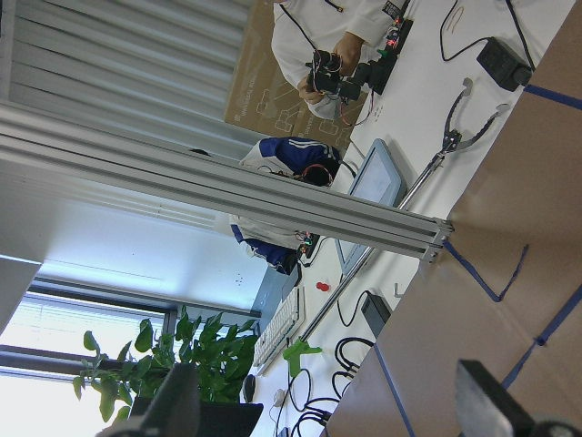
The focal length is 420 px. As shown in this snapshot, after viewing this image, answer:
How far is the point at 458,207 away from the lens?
2.079 feet

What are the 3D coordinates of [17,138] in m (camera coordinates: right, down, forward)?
(-0.310, -0.090, 0.474)

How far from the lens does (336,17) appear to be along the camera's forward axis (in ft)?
4.47

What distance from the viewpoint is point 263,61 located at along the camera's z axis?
111.30 inches

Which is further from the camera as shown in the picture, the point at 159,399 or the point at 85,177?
the point at 85,177

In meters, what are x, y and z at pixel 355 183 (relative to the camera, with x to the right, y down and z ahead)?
(0.162, -0.091, 1.100)

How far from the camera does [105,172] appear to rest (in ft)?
1.66

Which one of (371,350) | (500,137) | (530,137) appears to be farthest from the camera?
(371,350)

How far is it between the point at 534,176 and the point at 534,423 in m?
0.48

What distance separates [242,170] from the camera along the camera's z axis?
535mm

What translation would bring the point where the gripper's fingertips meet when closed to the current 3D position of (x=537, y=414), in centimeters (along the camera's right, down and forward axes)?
(24.6, 14.9, 28.3)

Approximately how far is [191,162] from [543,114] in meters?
0.44

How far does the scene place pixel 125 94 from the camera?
3.17 metres

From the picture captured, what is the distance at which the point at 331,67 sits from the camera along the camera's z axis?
1.19 meters

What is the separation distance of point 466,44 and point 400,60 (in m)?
0.27

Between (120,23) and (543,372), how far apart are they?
3.28m

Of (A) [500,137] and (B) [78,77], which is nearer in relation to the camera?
(A) [500,137]

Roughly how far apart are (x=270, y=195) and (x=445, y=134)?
17.03 inches

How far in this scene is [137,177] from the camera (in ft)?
1.69

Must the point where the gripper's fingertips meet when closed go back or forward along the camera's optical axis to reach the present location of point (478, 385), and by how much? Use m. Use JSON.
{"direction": "back", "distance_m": 0.035}

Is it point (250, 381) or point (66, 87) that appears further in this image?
point (66, 87)

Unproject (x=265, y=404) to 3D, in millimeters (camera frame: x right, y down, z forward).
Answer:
(-91, 630, 1432)

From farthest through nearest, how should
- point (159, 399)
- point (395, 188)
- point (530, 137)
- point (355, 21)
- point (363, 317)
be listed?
point (355, 21), point (363, 317), point (395, 188), point (530, 137), point (159, 399)

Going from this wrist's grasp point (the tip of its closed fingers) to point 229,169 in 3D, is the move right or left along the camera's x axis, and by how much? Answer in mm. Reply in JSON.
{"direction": "left", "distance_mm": 91}

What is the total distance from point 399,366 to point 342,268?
1.291 feet

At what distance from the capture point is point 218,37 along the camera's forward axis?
3099 mm

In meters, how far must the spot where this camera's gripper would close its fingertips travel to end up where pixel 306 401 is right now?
1.07
